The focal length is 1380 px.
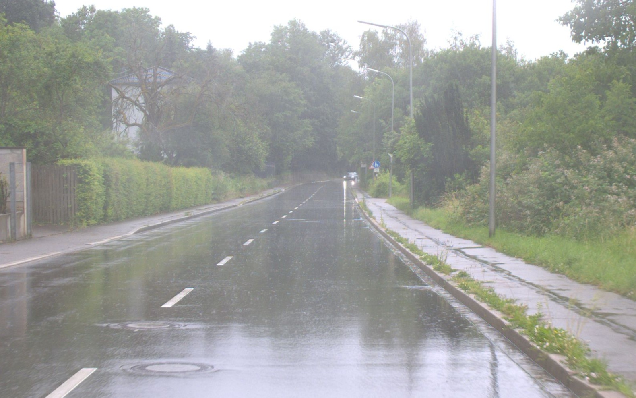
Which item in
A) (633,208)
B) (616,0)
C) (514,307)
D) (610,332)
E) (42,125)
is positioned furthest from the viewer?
(42,125)

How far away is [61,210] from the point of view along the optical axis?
44.6 metres

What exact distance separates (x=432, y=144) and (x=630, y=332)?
150 ft

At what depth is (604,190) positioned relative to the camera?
30521 millimetres

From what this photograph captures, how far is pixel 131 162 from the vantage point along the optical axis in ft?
169

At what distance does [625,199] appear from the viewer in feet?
97.3

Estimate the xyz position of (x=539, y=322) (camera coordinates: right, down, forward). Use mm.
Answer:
(2195, 1208, 13655)

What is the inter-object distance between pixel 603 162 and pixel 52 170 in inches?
795

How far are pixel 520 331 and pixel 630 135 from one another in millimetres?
20232

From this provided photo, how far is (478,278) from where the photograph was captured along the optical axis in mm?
20112

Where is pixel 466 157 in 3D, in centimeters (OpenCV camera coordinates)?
(629, -175, 5851)

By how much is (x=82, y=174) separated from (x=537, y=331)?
33.1 metres

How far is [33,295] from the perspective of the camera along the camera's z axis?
37.1 meters

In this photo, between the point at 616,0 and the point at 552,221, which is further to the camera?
the point at 616,0

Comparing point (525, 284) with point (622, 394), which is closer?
point (622, 394)

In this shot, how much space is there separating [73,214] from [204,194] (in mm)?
29664

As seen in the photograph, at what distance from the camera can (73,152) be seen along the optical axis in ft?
149

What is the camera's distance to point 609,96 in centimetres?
3901

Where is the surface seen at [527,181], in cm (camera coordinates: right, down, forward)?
(530, -43, 3482)

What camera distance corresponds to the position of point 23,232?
3540 cm

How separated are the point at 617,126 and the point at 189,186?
3847 cm

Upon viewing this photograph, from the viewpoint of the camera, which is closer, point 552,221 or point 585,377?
point 585,377

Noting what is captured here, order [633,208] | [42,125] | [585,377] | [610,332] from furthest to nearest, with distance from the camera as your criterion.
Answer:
1. [42,125]
2. [633,208]
3. [610,332]
4. [585,377]
